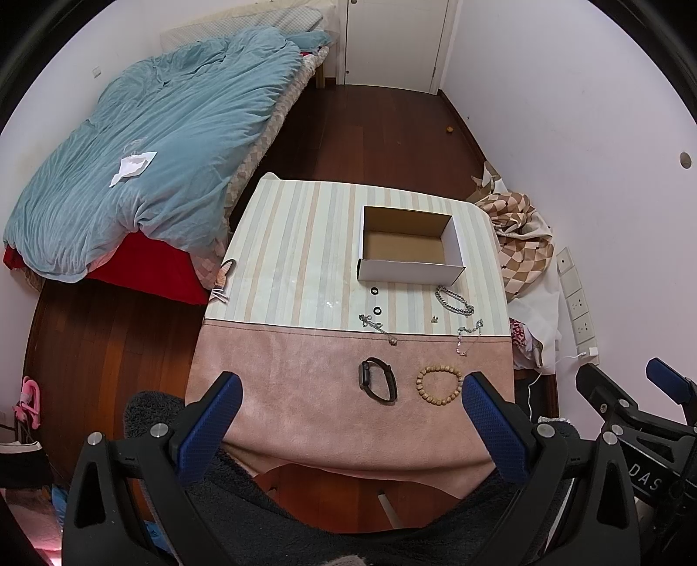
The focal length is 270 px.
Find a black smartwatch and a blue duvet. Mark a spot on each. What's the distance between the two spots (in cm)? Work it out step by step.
Black smartwatch: pixel (364, 370), depth: about 40.5 cm
Blue duvet: pixel (197, 105), depth: about 58.2 cm
Offset across the image: about 88.2 cm
Depth offset = 58.2 - 40.5 = 17.7 cm
Total distance = sqrt(offset across the image^2 + depth offset^2) = sqrt(88.2^2 + 17.7^2) = 90.0 cm
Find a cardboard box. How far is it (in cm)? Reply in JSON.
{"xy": [405, 246], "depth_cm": 51.4}
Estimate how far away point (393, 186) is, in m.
1.239
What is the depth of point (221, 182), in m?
0.501
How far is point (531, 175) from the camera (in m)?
0.908
